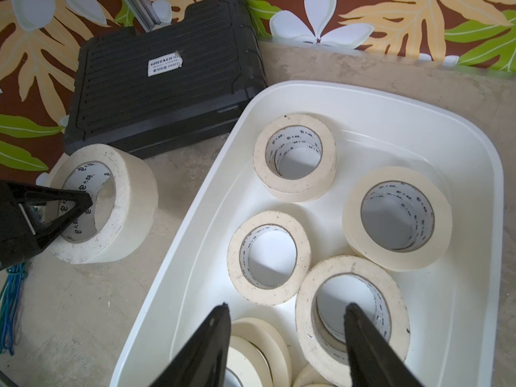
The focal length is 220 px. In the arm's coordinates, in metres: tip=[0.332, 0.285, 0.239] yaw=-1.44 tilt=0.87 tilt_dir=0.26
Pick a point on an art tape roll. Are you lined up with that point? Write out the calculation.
Art tape roll: at (84, 245)
Spot straight below the gripper: (306, 301)
Gap right in the picture: about -0.213 m
Gap up in the picture: about 0.046 m
Picture right, in the arm's axes = (cos(yaw), sin(yaw)) = (cos(-1.44), sin(-1.44)) = (0.130, -0.991)
Picture up, in the arm's axes = (-sin(yaw), cos(yaw)) = (0.991, 0.130)
Move = gap right * picture right + gap up * picture up = -0.213 * (0.130, -0.991) + 0.046 * (0.991, 0.130) = (0.018, 0.217) m
Target = tip + move = (0.332, 0.285) + (0.018, 0.217) = (0.350, 0.502) m
Length of the move = sqrt(0.018^2 + 0.217^2) = 0.218 m
Lined up (within 0.02 m)? 0.218 >= 0.02, so no
